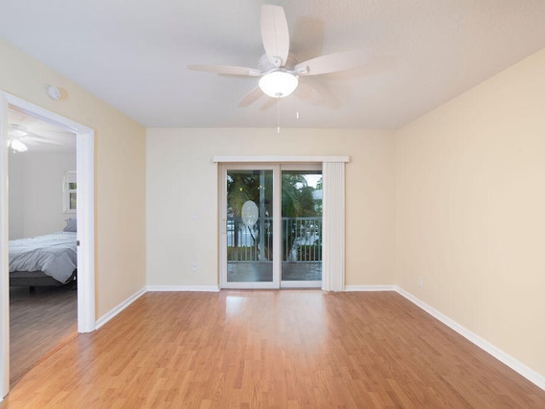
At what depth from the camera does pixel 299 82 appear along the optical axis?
2453 mm

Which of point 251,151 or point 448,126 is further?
point 251,151

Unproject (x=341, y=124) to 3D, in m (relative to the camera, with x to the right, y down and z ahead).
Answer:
(0.96, -1.12, 4.09)

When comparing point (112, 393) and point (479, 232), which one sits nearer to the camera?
point (112, 393)

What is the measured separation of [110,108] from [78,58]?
1.15 meters

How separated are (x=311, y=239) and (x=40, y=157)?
605 cm

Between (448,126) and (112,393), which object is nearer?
(112,393)

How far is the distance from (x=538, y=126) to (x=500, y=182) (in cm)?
52

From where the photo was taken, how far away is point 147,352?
254 cm

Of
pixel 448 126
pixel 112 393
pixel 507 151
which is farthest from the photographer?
pixel 448 126

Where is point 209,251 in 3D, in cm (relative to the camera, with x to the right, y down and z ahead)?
(-94, 70, 432)

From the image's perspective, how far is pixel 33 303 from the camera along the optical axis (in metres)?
3.72

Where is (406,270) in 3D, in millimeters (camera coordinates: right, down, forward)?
(1875, 926, 4103)

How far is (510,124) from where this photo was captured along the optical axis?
2.41 m

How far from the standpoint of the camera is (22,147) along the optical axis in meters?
4.52

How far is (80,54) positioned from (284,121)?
2372 millimetres

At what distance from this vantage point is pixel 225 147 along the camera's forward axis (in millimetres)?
4326

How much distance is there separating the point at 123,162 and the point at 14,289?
2.69 m

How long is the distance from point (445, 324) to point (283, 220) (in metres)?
2.43

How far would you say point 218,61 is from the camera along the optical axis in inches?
90.9

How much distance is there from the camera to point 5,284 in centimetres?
197

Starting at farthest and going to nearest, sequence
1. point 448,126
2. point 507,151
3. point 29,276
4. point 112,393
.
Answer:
point 29,276
point 448,126
point 507,151
point 112,393

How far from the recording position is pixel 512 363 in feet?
7.71
